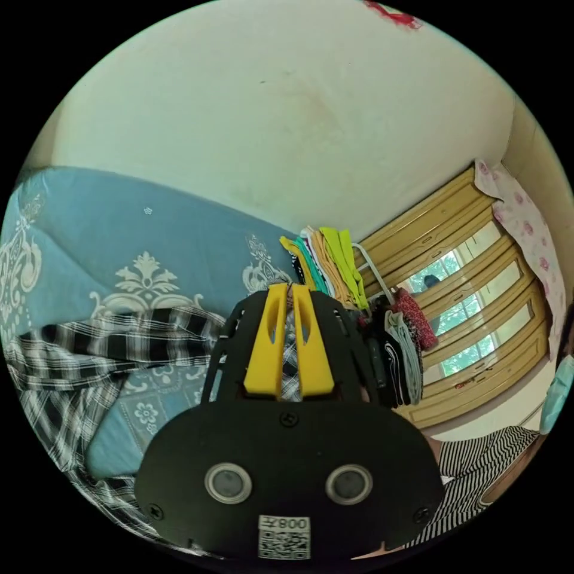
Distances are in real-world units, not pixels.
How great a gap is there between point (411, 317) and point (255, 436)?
128.8cm

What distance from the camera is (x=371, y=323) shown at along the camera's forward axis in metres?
0.951

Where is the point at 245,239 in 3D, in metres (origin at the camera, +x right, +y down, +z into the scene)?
(-0.193, -0.233, 0.696)

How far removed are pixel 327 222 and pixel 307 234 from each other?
431mm

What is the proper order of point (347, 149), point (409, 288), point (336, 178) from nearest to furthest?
1. point (347, 149)
2. point (336, 178)
3. point (409, 288)

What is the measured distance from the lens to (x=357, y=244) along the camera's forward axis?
1533 millimetres

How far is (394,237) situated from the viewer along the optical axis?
1410mm

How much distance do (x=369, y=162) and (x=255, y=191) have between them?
0.674m

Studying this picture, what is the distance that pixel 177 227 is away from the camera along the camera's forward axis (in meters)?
0.458

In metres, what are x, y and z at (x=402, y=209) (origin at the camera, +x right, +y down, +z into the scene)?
(1.139, -0.840, 1.349)

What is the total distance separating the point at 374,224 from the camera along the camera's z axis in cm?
145.5

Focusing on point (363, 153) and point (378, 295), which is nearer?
point (363, 153)

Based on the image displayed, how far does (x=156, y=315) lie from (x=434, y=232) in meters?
1.961

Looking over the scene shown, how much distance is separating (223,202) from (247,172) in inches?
7.38

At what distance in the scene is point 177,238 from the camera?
1.465ft

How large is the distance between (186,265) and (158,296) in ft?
0.439

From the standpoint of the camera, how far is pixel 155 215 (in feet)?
1.329

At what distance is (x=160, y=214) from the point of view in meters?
0.421

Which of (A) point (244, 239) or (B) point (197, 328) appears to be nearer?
(B) point (197, 328)

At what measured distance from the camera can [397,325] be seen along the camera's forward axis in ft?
2.298

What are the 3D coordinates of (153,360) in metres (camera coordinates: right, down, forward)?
(-0.283, 0.140, 0.262)

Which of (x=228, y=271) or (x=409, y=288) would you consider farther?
(x=409, y=288)

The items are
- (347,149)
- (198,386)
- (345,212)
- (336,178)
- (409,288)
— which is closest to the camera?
(198,386)
